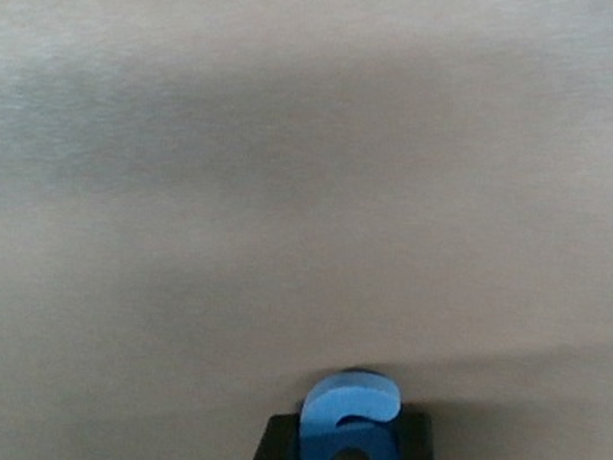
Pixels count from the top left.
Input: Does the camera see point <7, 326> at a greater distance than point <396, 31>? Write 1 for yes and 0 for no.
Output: 1
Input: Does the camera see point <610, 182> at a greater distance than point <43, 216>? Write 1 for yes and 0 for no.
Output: 0
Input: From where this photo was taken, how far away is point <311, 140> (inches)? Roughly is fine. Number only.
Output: 6
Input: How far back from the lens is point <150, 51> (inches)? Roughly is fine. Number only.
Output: 6
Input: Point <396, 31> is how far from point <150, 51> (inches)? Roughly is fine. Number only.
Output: 2
